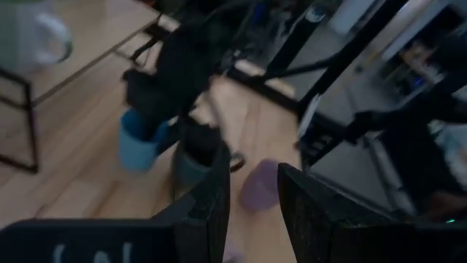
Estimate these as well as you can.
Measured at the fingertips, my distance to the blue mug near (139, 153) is 33.9 cm.
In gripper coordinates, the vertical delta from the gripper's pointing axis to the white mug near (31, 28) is 7.6 cm up.
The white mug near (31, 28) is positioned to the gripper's left.
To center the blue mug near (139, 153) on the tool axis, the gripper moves 17.4 cm to the left and 11.3 cm down.
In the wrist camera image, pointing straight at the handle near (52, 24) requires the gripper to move up.
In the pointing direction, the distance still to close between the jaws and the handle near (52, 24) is 18.8 cm.
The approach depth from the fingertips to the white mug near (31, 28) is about 18.1 cm.
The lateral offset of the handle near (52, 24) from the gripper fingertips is 21.3 cm to the left.
